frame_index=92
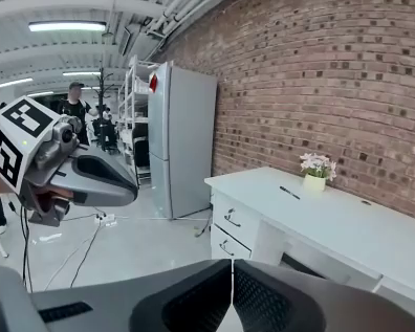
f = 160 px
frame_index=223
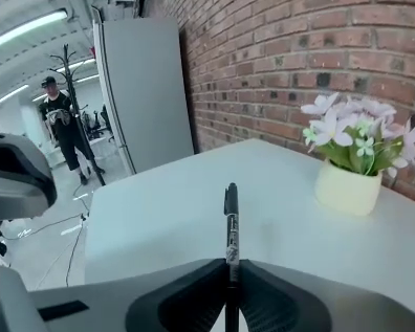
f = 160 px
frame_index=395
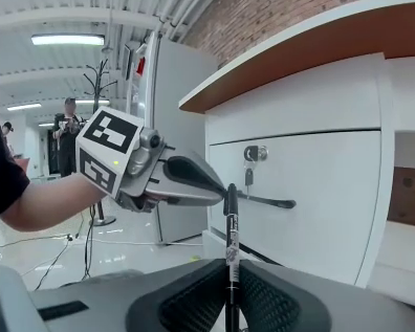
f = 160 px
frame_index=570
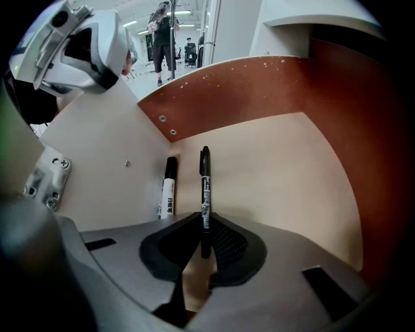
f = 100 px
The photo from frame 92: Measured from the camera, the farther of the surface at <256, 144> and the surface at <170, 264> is the surface at <256, 144>.
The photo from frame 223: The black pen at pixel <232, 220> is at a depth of 0.14 meters.
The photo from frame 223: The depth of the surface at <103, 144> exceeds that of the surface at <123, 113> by 3.19 meters.
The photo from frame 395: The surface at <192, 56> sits 1.14 meters from the camera.
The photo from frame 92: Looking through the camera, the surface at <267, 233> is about 0.72 meters away.
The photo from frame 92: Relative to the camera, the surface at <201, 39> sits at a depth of 1.85 meters.
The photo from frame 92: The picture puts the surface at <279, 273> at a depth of 0.07 meters.
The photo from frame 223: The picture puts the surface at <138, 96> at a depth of 1.03 meters.
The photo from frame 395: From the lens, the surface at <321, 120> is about 0.14 meters away.
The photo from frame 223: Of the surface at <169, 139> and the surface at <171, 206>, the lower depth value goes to the surface at <171, 206>.
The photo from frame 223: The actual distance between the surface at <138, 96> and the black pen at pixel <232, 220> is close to 1.14 meters.
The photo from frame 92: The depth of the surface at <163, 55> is 3.04 meters.
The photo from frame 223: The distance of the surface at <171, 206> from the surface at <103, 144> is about 4.88 meters.
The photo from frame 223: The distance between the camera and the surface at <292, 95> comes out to 0.47 meters.
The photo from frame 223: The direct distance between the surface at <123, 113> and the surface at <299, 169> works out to 1.10 meters.
